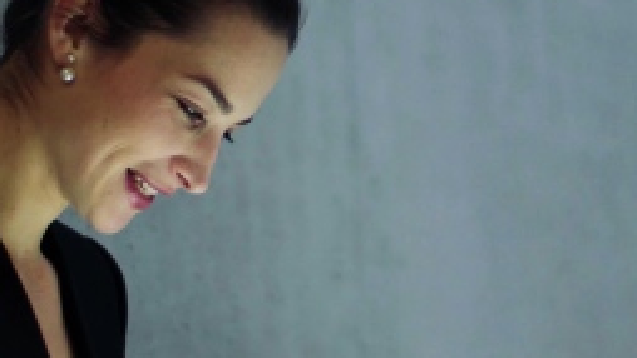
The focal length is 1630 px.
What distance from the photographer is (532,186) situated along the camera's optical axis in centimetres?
313

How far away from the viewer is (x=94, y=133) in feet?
4.50

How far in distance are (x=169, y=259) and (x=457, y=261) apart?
85 cm

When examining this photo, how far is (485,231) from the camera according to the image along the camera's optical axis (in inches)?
114

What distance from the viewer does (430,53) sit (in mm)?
2726

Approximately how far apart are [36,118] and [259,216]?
0.85 meters

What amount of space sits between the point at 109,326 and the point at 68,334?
7 centimetres

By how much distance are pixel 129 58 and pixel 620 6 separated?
247 cm

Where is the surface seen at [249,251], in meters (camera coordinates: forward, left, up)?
(2.17, 0.09, -0.10)

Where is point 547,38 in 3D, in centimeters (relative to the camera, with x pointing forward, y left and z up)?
(327, -46, 28)

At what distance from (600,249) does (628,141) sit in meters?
0.34

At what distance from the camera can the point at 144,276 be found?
1.95 metres

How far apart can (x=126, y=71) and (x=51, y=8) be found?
8 centimetres

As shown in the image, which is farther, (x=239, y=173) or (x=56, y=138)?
(x=239, y=173)

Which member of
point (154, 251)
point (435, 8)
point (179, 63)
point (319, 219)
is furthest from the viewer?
point (435, 8)

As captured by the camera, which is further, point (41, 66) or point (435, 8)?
point (435, 8)

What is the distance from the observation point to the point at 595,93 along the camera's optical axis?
3.49m

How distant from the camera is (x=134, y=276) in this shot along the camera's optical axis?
76.1 inches

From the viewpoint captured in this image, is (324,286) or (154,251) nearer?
(154,251)

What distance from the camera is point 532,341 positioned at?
9.98ft

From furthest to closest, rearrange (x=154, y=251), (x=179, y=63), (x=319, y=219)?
(x=319, y=219)
(x=154, y=251)
(x=179, y=63)

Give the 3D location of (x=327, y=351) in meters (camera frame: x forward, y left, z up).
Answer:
(2.34, -0.01, -0.25)

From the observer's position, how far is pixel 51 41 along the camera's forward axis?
137cm
